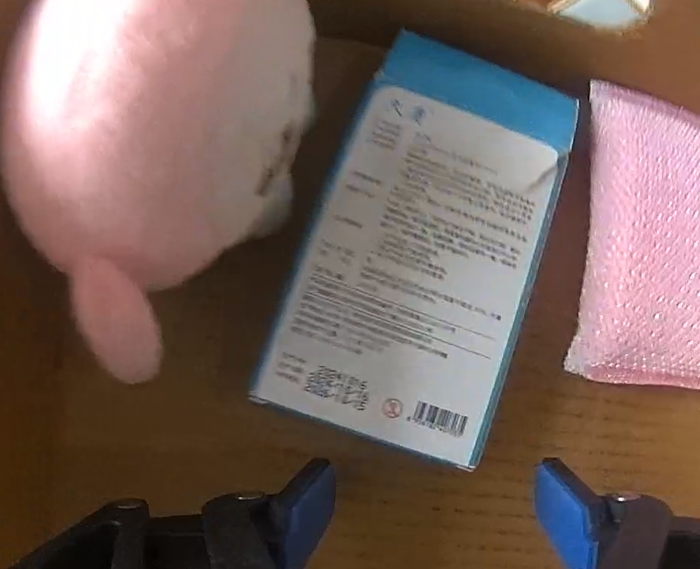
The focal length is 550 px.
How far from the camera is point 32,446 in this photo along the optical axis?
0.150 metres

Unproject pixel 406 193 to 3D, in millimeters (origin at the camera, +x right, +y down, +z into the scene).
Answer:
(17, -28, 168)

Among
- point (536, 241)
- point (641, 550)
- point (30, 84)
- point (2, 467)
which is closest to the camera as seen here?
point (641, 550)

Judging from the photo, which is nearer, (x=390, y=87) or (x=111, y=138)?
(x=111, y=138)

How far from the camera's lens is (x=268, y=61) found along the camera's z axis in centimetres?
11.2

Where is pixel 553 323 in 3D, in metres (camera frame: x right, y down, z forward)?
(0.070, 0.013, 0.183)

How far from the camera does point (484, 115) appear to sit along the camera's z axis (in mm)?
173

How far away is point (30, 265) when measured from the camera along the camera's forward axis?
145 millimetres

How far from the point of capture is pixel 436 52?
0.178 metres

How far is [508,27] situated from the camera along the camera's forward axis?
180mm

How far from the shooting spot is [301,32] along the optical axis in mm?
119

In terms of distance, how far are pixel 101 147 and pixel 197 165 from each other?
0.068ft

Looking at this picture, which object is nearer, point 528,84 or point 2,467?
point 2,467

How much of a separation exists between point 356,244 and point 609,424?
0.110 metres

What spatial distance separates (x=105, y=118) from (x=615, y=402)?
181 millimetres

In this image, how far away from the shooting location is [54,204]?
0.103 meters

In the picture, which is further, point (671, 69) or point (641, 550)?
point (671, 69)

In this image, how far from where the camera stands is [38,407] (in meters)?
0.155

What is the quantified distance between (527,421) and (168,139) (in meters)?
0.141

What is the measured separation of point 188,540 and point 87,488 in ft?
0.316

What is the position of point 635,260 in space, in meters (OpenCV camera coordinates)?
(0.094, -0.010, 0.168)

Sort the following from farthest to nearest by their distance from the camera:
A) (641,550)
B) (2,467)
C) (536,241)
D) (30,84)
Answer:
(536,241) > (2,467) > (30,84) > (641,550)

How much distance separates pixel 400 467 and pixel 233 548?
98mm
